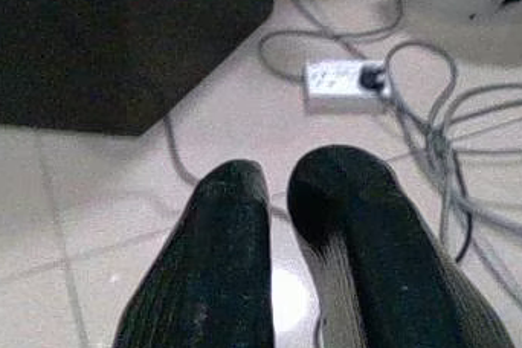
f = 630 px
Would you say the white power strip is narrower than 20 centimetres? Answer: yep
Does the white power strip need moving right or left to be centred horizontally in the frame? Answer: left
